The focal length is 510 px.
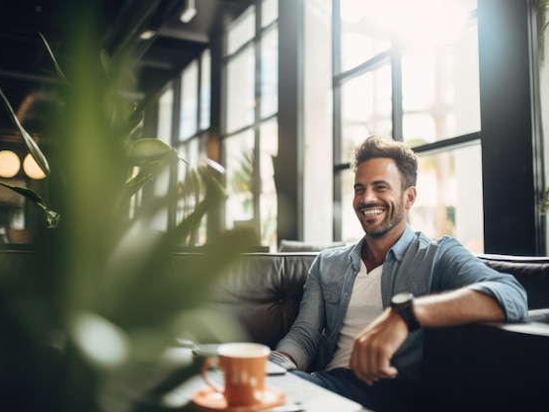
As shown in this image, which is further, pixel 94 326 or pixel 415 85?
pixel 415 85

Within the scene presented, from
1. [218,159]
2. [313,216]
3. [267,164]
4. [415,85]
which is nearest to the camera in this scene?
[415,85]

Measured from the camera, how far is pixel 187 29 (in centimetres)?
711

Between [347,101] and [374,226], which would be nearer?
[374,226]

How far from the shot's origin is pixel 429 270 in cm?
170

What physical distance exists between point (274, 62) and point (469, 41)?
8.89 feet

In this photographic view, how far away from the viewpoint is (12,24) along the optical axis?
6.63 m

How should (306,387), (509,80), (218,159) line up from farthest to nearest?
(218,159), (509,80), (306,387)

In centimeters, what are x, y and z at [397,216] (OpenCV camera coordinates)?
(46, 4, 194)

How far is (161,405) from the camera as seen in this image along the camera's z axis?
313 millimetres

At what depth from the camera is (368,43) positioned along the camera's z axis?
440 cm

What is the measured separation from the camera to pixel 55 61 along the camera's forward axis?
0.70 meters

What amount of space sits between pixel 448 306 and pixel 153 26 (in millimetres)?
5771

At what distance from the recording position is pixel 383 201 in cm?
195

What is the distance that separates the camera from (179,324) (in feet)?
1.02

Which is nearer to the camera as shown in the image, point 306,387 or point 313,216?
point 306,387

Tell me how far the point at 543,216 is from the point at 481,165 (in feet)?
1.51

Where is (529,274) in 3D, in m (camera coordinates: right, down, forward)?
(0.85, 0.23, 1.72)

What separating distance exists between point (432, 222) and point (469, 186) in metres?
10.5

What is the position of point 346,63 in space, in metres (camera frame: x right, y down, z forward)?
(0.66, -1.32, 4.76)

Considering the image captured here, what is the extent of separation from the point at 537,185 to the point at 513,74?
1.95 ft

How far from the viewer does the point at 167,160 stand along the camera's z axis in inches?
17.2

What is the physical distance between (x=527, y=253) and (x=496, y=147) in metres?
0.59
